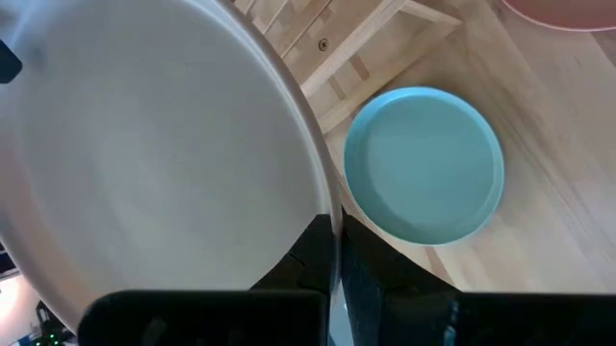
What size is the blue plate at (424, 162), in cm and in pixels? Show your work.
True span ~ 18.4 cm
Edge pixels: (345, 166), (503, 166)
Span in the image = 503 - 345 = 158 px
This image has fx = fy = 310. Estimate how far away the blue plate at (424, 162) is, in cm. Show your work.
Depth = focal length * true span / span in the image = 310 * 18.4 / 158 = 36.1 cm
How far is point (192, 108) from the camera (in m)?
0.127
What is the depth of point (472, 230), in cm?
33.7
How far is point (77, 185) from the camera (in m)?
0.160
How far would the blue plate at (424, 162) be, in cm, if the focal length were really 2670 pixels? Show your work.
Depth = focal length * true span / span in the image = 2670 * 18.4 / 158 = 310.9 cm
